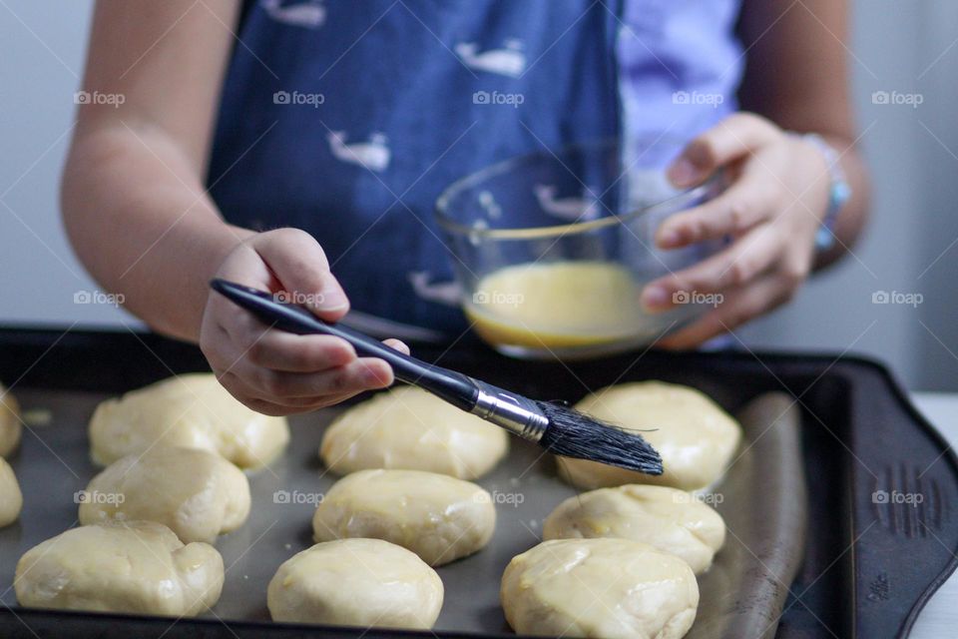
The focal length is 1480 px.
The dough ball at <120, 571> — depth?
Roughly 52.0 cm

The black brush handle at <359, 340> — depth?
Roughly 47.9 cm

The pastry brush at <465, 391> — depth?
Roughly 50.5 cm

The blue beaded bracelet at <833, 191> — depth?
Roughly 70.9 cm

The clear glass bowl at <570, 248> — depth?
Roughly 64.0 cm

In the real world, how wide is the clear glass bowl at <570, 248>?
Roughly 12.2 cm

